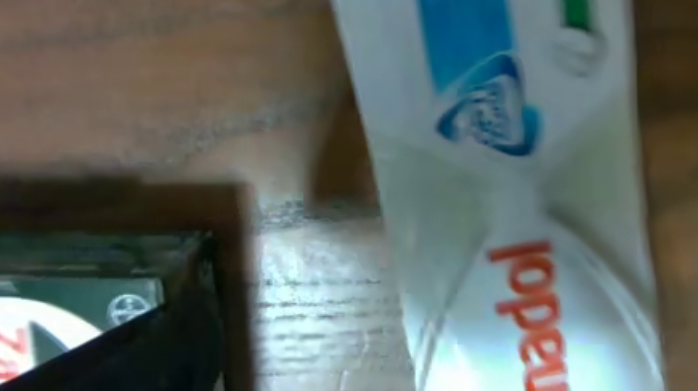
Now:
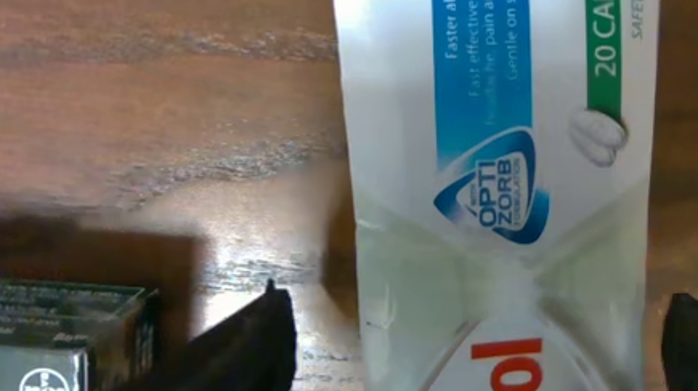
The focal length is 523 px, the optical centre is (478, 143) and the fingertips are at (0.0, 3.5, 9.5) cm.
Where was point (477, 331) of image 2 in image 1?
[490, 238]
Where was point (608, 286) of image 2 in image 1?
[605, 186]
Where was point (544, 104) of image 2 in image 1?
[524, 29]
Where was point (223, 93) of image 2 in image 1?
[244, 54]
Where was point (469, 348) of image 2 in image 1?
[484, 253]
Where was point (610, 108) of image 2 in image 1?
[584, 23]
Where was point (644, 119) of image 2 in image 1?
[617, 29]
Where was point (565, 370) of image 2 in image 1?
[575, 266]
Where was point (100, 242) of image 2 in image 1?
[158, 195]
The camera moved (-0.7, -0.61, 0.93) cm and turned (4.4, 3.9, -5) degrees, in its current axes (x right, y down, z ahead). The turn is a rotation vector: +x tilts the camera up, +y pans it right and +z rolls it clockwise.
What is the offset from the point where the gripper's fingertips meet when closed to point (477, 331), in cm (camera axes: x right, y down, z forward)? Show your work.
Match in image 1: (490, 238)
Lens distortion: small
Without the rotation = (490, 238) rotated by (-4.4, -3.9, 5) degrees = (444, 279)
Disparity in y = 279 - 331 = -52 px
Pixels from centre = 279 - 143 = 136 px
Depth = (focal length * move down - pixels from centre * move ahead) / disparity = (523 * (-0.61) - 136 * 0.93) / (-52) = (-319.03 - 126.48) / (-52) = -445.51 / (-52) = 8.6 cm
Right of the camera = (x - centre x) * depth / focal length = (477 - 478) * 8.6 / 523 = 0.0 cm
Down from the camera = (y - centre y) * depth / focal length = (331 - 143) * 8.6 / 523 = 3.1 cm
Offset = (right, down, depth) - fingertips = (0.0, 3.1, 8.6) - (0.0, 3.5, 9.5) = (0.0, -0.4, -0.9) cm
Is that point where the fingertips would close? yes
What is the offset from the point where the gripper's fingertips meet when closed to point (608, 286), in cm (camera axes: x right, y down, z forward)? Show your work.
Match in image 1: (605, 186)
Lens distortion: small
Without the rotation = (605, 186) rotated by (-4.4, -3.9, 5) degrees = (563, 235)
Disparity in y = 235 - 286 = -51 px
Pixels from centre = 235 - 143 = 92 px
Depth = (focal length * move down - pixels from centre * move ahead) / disparity = (523 * (-0.61) - 92 * 0.93) / (-51) = (-319.03 - 85.56) / (-51) = -404.59 / (-51) = 7.9 cm
Right of the camera = (x - centre x) * depth / focal length = (608 - 478) * 7.9 / 523 = 2.0 cm
Down from the camera = (y - centre y) * depth / focal length = (286 - 143) * 7.9 / 523 = 2.2 cm
Offset = (right, down, depth) - fingertips = (2.0, 2.2, 7.9) - (0.0, 3.5, 9.5) = (2.0, -1.3, -1.6) cm
Is that point where the fingertips would close? no
